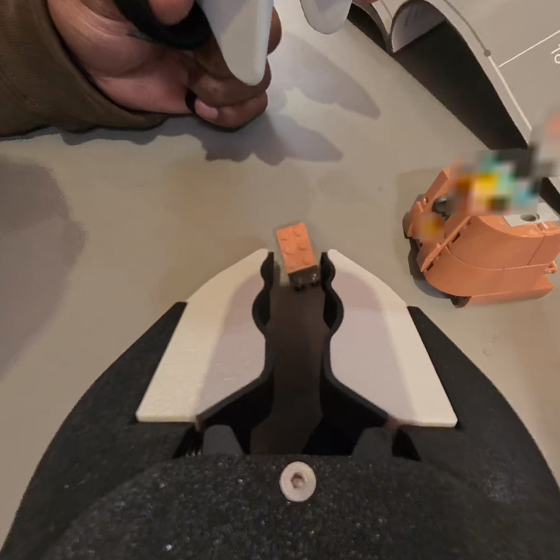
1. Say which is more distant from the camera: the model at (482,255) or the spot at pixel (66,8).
Of the model at (482,255) and the spot at pixel (66,8), the camera is farther from the spot at pixel (66,8).
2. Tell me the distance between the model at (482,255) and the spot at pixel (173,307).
As the crow flies, the model at (482,255) to the spot at pixel (173,307) is 0.113 metres.
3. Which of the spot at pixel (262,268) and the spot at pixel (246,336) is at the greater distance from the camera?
Between the spot at pixel (246,336) and the spot at pixel (262,268), the one that lies farther from the camera is the spot at pixel (262,268).
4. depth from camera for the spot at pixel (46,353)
The camera's distance to the spot at pixel (46,353) comes out to 0.188 metres.
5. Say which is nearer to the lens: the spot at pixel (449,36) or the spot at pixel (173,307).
Of the spot at pixel (449,36) and the spot at pixel (173,307), the lower depth value goes to the spot at pixel (173,307).
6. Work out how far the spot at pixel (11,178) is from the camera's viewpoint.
By my estimate, the spot at pixel (11,178) is 0.238 metres from the camera.
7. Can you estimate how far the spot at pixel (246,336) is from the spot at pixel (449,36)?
The vector from the spot at pixel (449,36) to the spot at pixel (246,336) has a length of 0.233 metres.
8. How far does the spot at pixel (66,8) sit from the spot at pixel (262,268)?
Measured point to point, the spot at pixel (262,268) and the spot at pixel (66,8) are 0.146 metres apart.
